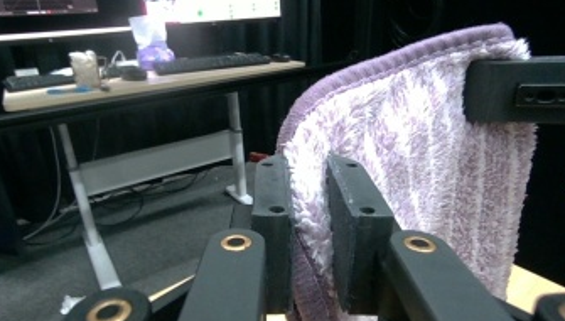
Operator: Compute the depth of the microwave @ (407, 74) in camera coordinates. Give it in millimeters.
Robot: I'd need a view that shows the microwave, and this one doesn't.
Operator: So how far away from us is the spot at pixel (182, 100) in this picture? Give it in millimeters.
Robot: 1077 millimeters
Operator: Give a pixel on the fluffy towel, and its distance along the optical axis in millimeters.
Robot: (419, 157), 139 millimeters
